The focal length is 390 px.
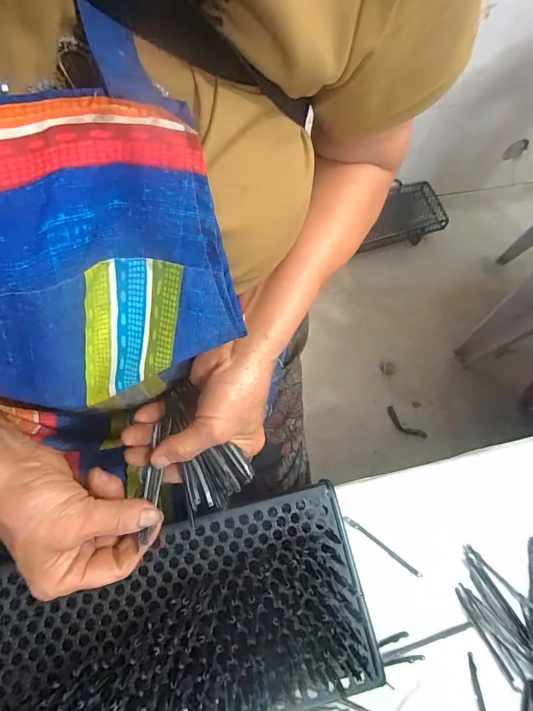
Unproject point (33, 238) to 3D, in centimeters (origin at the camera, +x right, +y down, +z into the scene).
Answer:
(-9.1, -4.6, 15.2)

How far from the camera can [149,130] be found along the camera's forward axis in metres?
0.16

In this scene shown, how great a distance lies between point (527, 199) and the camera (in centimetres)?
124.3

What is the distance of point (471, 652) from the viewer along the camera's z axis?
14.00 inches

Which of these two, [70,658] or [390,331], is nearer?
[70,658]

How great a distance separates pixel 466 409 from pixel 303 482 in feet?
2.29

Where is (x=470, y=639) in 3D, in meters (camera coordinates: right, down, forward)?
(0.188, 0.262, 0.359)

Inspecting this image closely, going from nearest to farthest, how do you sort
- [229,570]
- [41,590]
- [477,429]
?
[41,590], [229,570], [477,429]

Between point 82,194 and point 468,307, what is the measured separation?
1149 mm

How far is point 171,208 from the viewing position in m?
0.18

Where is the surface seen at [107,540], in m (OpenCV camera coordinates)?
(-0.114, 0.133, 0.279)

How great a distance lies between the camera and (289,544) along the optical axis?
0.31 m

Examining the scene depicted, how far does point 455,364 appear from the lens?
104.6 cm

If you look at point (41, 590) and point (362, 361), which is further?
point (362, 361)

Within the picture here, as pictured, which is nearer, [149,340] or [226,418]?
[149,340]

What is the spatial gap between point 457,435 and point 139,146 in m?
1.00

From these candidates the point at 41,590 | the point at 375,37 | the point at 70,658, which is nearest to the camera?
the point at 375,37

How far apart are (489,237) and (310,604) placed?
127.5cm

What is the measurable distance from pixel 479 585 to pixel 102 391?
38.8 centimetres

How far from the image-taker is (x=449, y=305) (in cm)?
113.2

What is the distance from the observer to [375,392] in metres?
1.02

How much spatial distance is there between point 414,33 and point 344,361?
2.961 feet

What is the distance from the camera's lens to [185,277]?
19.9cm
